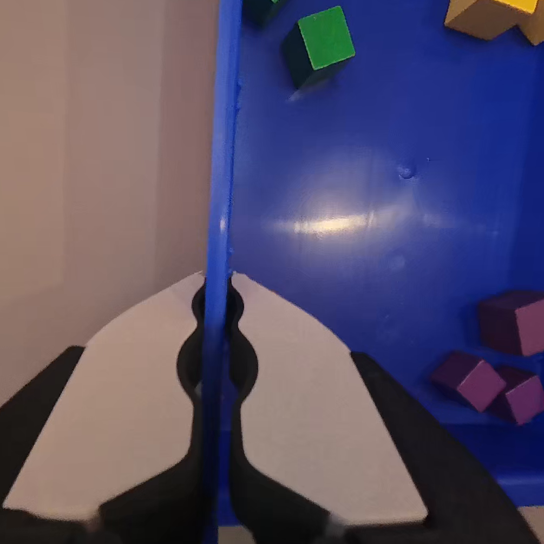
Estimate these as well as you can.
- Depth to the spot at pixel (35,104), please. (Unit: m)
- Around 0.179 meters
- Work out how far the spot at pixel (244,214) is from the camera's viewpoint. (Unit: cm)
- Around 20.1 centimeters
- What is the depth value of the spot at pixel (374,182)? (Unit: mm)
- Around 217 millimeters
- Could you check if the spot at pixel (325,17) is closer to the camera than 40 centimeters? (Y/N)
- Y
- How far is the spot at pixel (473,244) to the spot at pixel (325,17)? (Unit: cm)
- Around 12.7 centimeters
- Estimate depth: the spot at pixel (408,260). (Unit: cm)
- Around 22.4 centimeters
